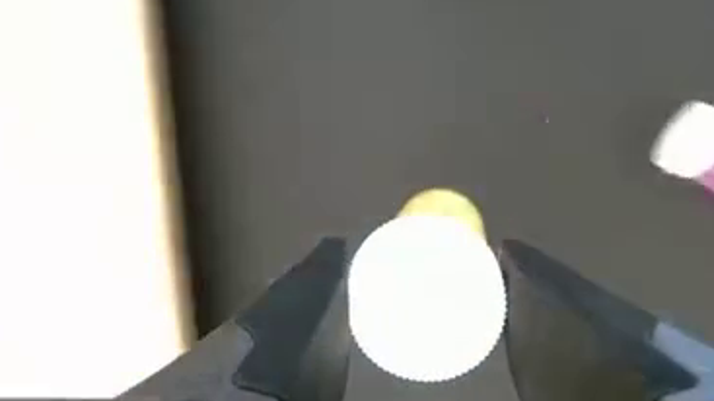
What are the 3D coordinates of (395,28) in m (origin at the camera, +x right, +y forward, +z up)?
(0.016, 0.247, 0.069)

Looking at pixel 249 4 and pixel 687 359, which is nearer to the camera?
pixel 687 359

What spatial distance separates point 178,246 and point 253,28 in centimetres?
9.4

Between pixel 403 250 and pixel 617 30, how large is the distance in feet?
0.593

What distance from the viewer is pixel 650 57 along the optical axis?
0.234 m

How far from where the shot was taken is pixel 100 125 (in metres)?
0.226

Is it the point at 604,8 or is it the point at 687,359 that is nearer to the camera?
the point at 687,359

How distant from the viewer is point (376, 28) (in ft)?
0.814

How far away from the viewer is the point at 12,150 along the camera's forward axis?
23.1 cm

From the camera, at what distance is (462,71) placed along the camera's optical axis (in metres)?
0.245

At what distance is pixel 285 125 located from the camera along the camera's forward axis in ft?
0.842

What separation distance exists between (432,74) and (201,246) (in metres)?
0.118

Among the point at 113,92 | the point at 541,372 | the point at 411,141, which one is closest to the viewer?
the point at 541,372

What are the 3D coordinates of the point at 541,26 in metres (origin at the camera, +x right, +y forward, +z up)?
(0.072, 0.239, 0.067)

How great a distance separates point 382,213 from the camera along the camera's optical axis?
253 mm

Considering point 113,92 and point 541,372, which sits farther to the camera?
point 113,92

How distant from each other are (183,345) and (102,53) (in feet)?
0.355

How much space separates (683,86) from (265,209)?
0.170 meters

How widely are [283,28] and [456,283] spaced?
184 mm

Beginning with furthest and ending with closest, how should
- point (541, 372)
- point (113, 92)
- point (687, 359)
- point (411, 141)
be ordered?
1. point (411, 141)
2. point (113, 92)
3. point (541, 372)
4. point (687, 359)

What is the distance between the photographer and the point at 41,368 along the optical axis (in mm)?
233

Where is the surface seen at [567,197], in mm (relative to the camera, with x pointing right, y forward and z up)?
(81, 242, 1)

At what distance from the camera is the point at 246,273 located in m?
0.263
